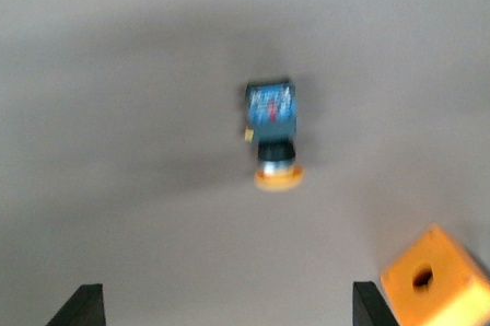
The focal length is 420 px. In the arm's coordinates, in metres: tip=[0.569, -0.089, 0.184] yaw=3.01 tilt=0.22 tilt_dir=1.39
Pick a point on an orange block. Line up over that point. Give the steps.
Orange block: at (442, 295)
Spot straight below the gripper: (242, 135)
Gap right in the picture ≈ 0.148 m
Gap up in the picture ≈ -0.105 m
Picture right, in the arm's axes = (cos(yaw), sin(yaw)) = (cos(3.01), sin(3.01)) = (-0.991, 0.131)
Picture up, in the arm's axes = (-sin(yaw), cos(yaw)) = (-0.131, -0.991)
Move = gap right * picture right + gap up * picture up = 0.148 * (-0.991, 0.131) + (-0.105) * (-0.131, -0.991) = (-0.133, 0.123) m
New position = tip + move = (0.569, -0.089) + (-0.133, 0.123) = (0.436, 0.034) m
Distance to move = sqrt((-0.133)^2 + 0.123^2) = 0.181 m
Lined up already (within 0.02 m)? 0.181 >= 0.02, so no
